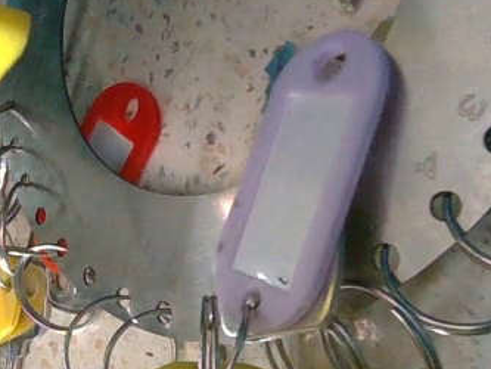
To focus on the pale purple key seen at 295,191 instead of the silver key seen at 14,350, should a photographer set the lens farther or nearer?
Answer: nearer
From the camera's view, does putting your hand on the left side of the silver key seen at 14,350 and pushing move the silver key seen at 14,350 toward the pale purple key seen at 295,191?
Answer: yes
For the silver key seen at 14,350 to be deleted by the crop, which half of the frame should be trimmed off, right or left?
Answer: left
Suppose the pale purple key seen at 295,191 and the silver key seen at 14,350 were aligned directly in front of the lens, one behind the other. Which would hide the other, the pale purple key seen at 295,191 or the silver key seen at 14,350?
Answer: the pale purple key
